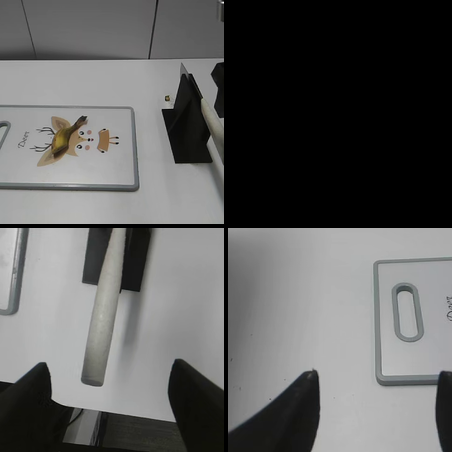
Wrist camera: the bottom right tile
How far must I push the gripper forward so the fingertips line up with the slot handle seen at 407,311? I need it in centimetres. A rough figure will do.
About 32 centimetres, forward only.

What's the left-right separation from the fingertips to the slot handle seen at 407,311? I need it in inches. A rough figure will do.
Roughly 2 inches right.

